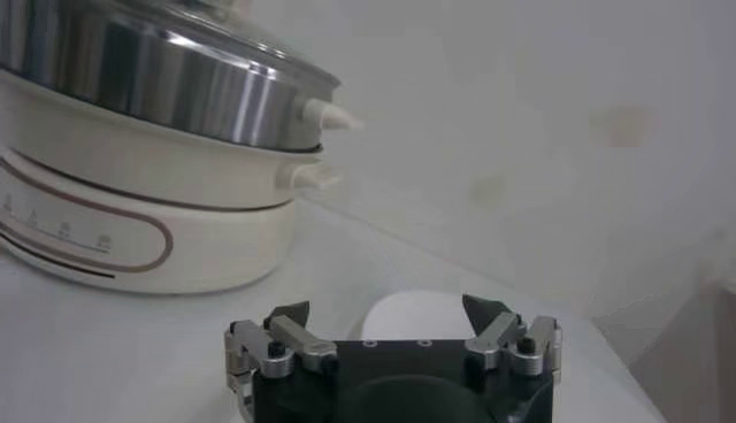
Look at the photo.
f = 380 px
depth of point (254,272): 38.2 cm
distance from camera to point (507,228): 66.6 cm
Euclidean distance point (507,228) to point (473,118): 19.9 cm
